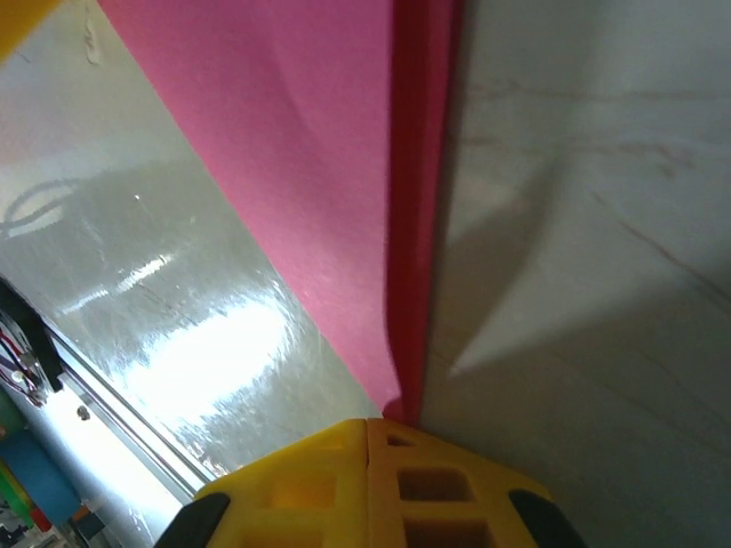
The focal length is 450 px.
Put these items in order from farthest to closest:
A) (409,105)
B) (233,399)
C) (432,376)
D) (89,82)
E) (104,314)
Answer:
(104,314) → (233,399) → (89,82) → (432,376) → (409,105)

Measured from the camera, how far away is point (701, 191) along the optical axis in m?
0.042

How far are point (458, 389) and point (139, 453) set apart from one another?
0.256m

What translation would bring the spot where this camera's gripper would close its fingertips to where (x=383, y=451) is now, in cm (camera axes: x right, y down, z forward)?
(0.2, -0.5, -1.7)

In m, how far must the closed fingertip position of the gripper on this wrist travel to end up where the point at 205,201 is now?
0.062

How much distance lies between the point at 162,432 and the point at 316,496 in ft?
0.547

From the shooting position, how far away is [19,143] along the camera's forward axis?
0.150 metres

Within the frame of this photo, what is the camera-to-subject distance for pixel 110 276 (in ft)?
0.509

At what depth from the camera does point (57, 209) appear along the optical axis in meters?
0.157

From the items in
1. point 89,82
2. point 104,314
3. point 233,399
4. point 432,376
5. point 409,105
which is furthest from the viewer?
point 104,314

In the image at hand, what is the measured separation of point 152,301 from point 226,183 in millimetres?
74

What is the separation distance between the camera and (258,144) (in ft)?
0.239

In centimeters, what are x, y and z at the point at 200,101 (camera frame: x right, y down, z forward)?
(-2.8, -3.0, 7.7)

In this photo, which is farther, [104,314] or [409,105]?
[104,314]

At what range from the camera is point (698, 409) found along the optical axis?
0.051 metres

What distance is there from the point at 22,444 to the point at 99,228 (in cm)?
72.1

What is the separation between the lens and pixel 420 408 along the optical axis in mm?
83

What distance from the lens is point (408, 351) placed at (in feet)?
0.246

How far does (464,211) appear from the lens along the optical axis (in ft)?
0.192

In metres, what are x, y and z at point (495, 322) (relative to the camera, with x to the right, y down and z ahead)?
(0.019, 0.007, 0.063)

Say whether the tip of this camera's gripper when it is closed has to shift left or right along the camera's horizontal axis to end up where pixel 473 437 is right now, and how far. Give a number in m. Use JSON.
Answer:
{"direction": "right", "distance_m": 0.018}

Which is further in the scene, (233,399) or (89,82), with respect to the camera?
(233,399)

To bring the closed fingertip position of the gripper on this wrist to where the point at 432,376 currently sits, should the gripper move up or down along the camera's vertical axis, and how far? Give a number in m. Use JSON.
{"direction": "up", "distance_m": 0.018}

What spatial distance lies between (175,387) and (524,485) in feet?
0.456

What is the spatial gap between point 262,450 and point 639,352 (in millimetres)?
119

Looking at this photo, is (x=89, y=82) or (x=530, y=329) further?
(x=89, y=82)

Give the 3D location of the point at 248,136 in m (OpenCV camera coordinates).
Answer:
(-0.018, -0.023, 0.074)
